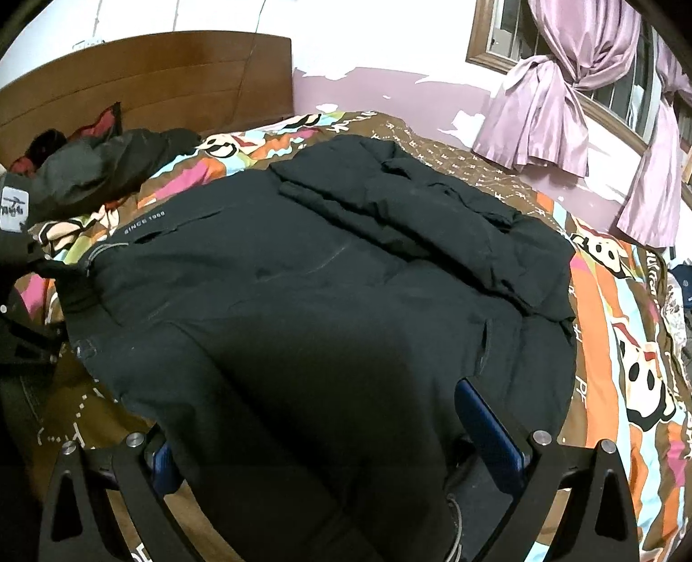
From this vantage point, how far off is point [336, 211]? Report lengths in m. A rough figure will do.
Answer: 0.34 metres
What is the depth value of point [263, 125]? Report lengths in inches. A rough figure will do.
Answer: 45 inches
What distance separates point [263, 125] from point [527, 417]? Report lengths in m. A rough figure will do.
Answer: 1.42 metres
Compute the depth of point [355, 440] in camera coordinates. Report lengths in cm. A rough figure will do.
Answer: 12 centimetres
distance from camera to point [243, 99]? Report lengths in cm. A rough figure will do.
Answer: 97 centimetres
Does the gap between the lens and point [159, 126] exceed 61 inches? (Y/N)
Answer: N
